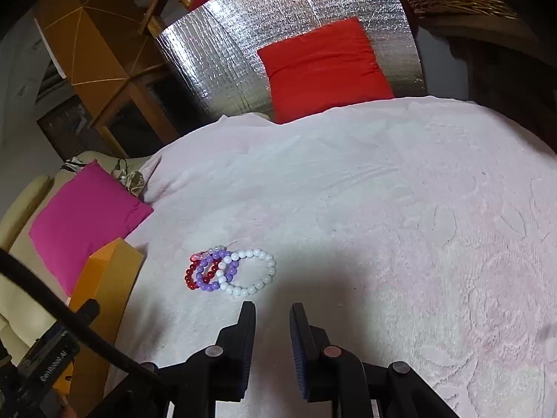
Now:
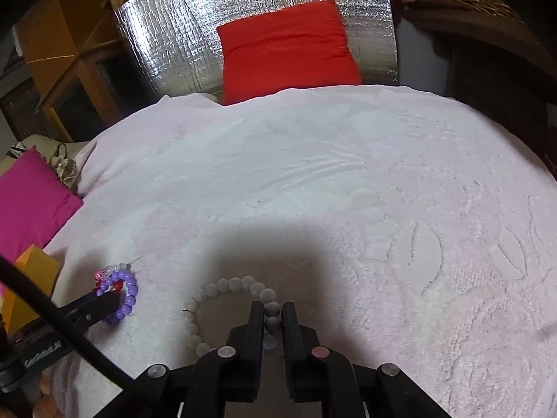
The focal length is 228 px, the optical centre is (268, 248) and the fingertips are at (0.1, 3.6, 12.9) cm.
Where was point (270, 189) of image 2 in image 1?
[335, 188]
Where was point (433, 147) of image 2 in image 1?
[451, 149]
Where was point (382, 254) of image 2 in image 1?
[414, 224]
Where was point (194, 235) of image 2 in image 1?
[282, 221]
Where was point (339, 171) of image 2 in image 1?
[381, 173]
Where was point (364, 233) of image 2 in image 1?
[401, 212]
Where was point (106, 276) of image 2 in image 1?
[206, 256]
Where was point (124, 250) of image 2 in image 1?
[218, 237]
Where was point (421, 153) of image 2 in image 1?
[440, 155]
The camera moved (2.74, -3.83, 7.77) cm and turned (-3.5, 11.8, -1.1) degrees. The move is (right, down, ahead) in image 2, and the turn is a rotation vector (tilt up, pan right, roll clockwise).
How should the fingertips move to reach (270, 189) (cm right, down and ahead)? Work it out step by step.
In image 1: (335, 188)
Lens distortion: too large to triangulate
Depth by eye ≈ 20.7 cm
Right of the camera = (x - centre x) * depth / focal length = (270 - 268) * 20.7 / 228 = 0.2 cm
Down from the camera = (y - centre y) * depth / focal length = (189 - 248) * 20.7 / 228 = -5.4 cm
From the fingertips = (right, down, depth) - fingertips = (0.2, -5.4, 20.7) - (0.1, 3.6, 12.9) = (0.1, -9.0, 7.8) cm
Between the fingers? no
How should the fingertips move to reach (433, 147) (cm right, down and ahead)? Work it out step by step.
In image 1: (451, 149)
Lens distortion: too large to triangulate
Depth by eye ≈ 19.5 cm
Right of the camera ≈ 19.4 cm
Down from the camera ≈ -11.9 cm
From the fingertips = (right, down, depth) - fingertips = (19.4, -11.9, 19.5) - (0.1, 3.6, 12.9) = (19.3, -15.5, 6.6) cm
Between the fingers? no
